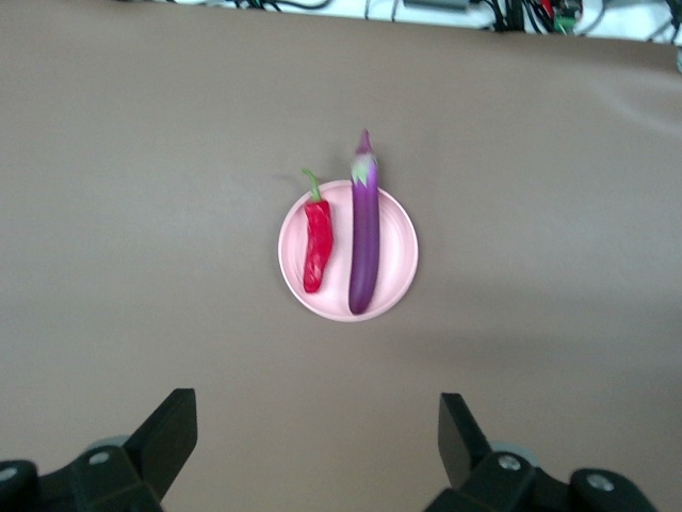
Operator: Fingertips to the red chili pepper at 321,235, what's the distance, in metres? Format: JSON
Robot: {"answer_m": 0.423}
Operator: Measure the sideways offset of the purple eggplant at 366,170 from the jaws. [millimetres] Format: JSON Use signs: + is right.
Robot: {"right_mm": 38}
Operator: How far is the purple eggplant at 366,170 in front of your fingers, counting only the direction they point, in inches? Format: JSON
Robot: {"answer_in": 15.7}
